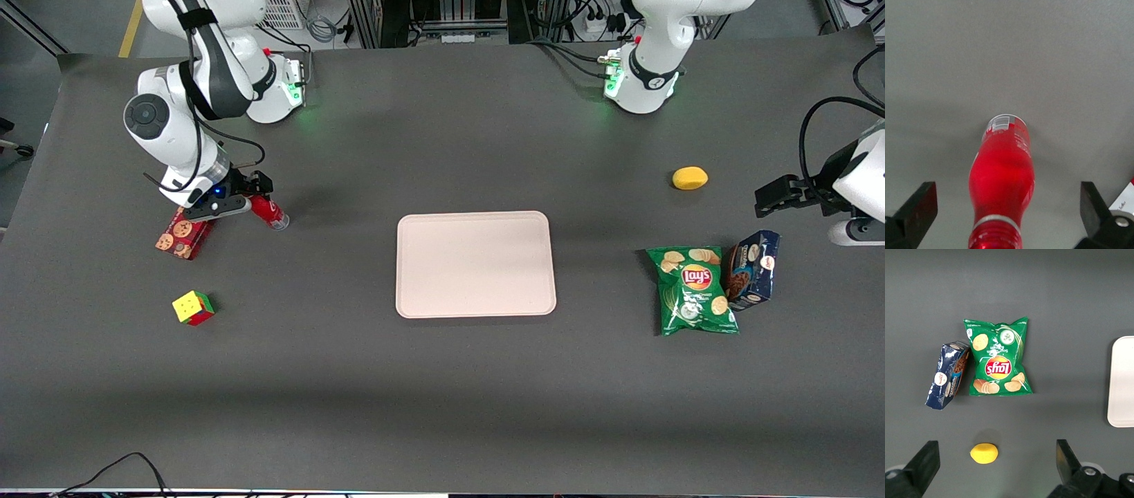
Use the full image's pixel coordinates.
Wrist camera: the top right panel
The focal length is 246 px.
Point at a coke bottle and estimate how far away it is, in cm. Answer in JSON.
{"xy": [1003, 182], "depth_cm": 16.6}
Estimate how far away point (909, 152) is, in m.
0.30
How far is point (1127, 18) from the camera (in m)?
0.27
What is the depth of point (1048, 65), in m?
0.28
